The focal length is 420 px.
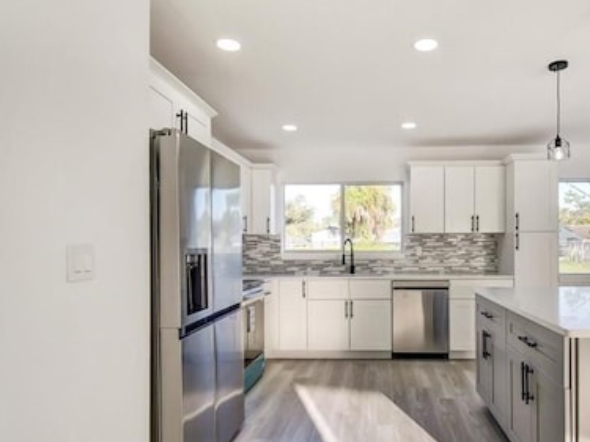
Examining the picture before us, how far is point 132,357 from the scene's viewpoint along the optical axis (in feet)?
5.93

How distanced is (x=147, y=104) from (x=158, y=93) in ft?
1.76

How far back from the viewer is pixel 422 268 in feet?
16.1

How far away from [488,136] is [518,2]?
2.60 metres

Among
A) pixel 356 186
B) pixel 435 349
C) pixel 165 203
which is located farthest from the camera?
pixel 356 186

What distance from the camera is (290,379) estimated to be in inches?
149

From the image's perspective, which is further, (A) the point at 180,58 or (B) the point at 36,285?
(A) the point at 180,58

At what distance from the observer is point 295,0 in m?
2.22

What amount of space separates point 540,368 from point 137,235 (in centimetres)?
187

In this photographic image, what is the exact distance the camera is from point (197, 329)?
2.14 metres

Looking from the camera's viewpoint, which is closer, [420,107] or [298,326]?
[420,107]

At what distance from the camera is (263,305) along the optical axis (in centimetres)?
416

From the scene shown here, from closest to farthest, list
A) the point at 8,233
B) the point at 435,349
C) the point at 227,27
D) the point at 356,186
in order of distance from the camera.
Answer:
the point at 8,233, the point at 227,27, the point at 435,349, the point at 356,186

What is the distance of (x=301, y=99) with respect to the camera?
11.9ft

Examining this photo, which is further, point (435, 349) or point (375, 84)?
point (435, 349)

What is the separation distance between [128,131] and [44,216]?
0.60 meters

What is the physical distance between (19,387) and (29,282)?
0.98 ft

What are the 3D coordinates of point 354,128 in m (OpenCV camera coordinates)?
(0.65, -0.94, 4.35)

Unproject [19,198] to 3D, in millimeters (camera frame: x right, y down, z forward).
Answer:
(-763, -51, 1326)

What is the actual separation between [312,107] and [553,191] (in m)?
2.73

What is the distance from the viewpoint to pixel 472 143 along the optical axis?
15.6 ft

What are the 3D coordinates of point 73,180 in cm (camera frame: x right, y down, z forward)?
(-72, -12, 155)

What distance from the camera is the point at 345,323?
14.6ft
